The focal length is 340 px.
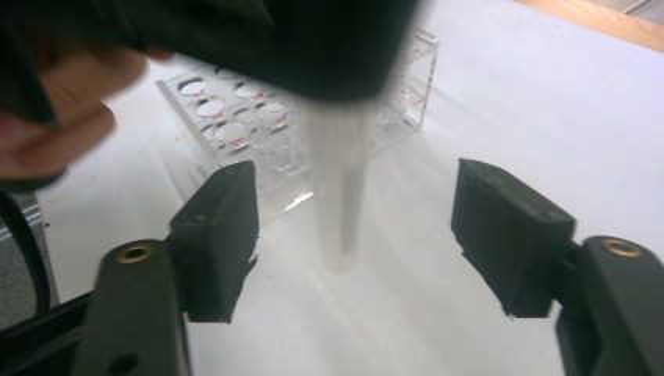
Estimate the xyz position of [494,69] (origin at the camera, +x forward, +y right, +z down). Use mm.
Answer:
(306, 147, -107)

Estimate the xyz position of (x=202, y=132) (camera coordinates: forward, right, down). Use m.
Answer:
(0.173, -0.066, -0.028)

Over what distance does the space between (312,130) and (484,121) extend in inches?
5.81

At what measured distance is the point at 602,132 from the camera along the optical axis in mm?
252

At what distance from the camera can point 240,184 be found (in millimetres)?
89

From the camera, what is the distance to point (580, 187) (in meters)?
0.222

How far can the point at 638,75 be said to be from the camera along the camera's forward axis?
289 mm

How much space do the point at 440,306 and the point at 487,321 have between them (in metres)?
0.024

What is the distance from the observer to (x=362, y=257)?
7.90 inches

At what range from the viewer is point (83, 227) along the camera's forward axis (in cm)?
22.5

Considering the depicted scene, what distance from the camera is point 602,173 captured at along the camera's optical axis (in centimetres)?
22.9

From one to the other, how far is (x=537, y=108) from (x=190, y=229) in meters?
0.288

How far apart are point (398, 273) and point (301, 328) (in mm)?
61

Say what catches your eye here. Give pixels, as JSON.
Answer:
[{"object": "clear tube stand", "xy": [259, 132]}]

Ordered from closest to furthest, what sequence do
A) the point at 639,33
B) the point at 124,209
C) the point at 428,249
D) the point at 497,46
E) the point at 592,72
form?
the point at 428,249 → the point at 124,209 → the point at 592,72 → the point at 497,46 → the point at 639,33

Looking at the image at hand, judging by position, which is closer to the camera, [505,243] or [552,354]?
[505,243]

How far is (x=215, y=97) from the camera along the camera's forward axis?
0.625ft

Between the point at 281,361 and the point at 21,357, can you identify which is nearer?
the point at 21,357
